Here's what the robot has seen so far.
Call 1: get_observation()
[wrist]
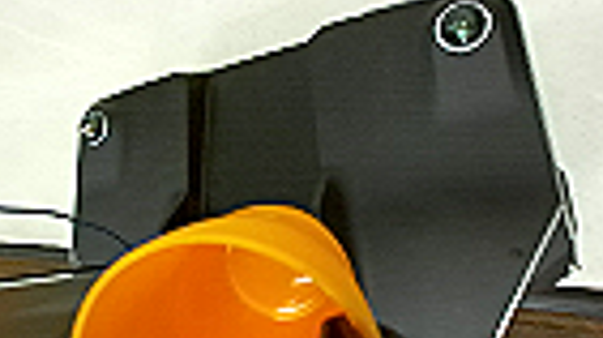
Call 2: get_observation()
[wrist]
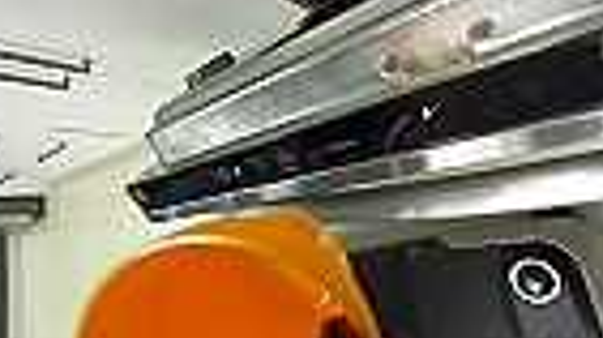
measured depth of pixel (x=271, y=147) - 26cm
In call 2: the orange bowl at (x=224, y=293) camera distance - 15cm
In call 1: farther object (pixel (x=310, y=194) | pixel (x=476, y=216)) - Pixel (x=310, y=194)
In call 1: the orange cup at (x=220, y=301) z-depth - 16cm
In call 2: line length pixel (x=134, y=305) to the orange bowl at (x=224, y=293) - 3cm
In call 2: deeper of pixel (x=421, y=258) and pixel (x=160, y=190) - Pixel (x=421, y=258)
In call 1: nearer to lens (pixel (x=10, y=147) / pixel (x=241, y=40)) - Pixel (x=241, y=40)
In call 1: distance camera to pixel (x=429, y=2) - 43cm
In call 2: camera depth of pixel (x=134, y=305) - 13cm
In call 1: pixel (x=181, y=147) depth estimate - 54cm
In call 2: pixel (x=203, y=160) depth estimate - 30cm
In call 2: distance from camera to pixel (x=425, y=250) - 62cm
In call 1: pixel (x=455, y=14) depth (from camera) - 41cm
